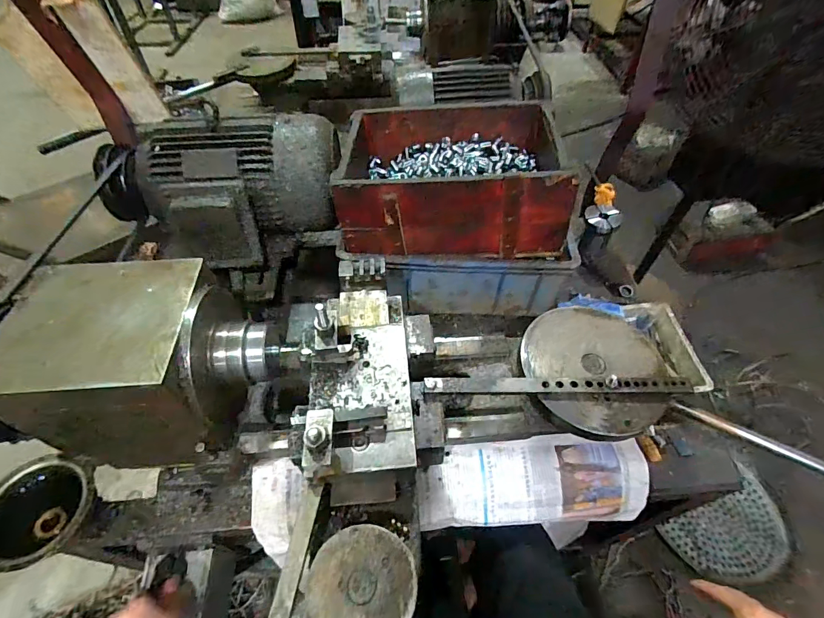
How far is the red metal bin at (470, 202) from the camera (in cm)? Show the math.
Edge pixels: (330, 181), (581, 181)
True size: about 42.4 cm
Apparent size = 581 - 330 = 251 px
Focal length: about 410 px
Distance from the camera = focal length * true size / apparent size = 410 * 42.4 / 251 = 69.3 cm
